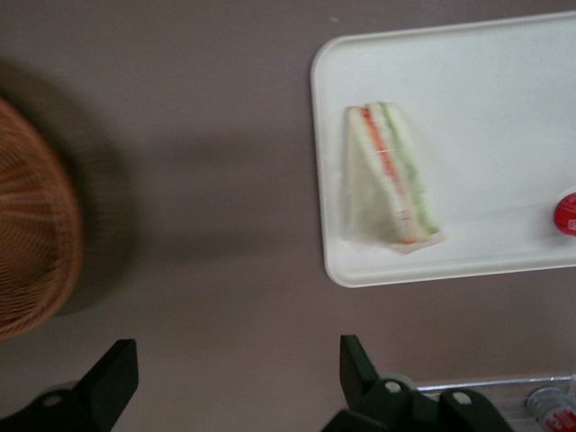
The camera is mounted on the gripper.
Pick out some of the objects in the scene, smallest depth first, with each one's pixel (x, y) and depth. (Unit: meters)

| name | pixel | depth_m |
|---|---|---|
| wrapped sandwich | [389, 204] | 0.323 |
| white tray | [490, 106] | 0.352 |
| brown wicker basket | [41, 235] | 0.384 |

